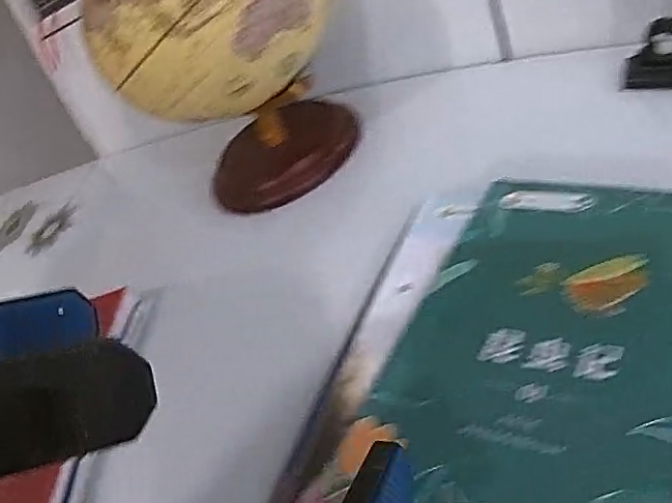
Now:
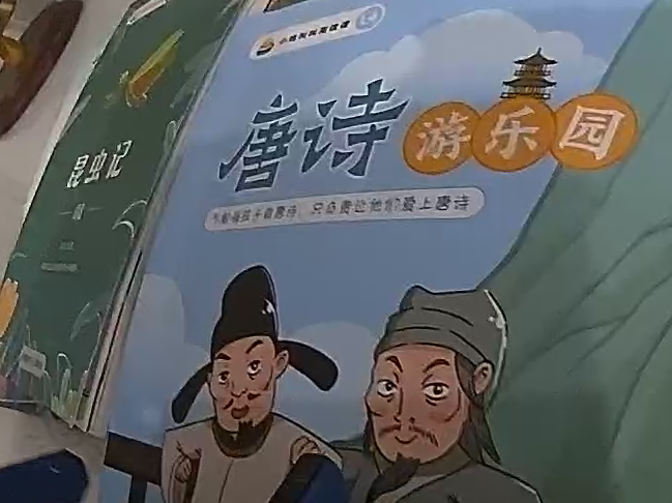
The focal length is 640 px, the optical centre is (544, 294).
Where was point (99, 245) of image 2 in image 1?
[607, 441]
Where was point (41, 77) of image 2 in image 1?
[311, 179]
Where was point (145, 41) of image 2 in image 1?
[563, 239]
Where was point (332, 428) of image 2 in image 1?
out of view
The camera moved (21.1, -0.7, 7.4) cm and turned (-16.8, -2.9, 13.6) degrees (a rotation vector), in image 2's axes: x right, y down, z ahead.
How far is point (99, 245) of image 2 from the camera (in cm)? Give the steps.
Match in image 1: (607, 441)
Lens distortion: too large to triangulate
Estimated depth ≈ 19.6 cm
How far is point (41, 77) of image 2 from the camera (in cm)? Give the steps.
Match in image 1: (311, 179)
Lens distortion: too large to triangulate
Estimated depth ≈ 36.1 cm
